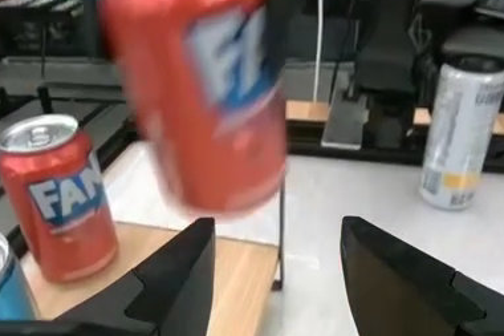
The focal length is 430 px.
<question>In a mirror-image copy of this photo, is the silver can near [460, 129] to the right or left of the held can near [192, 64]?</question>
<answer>Left.</answer>
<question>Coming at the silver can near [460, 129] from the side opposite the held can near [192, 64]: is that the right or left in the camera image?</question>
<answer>Right.</answer>
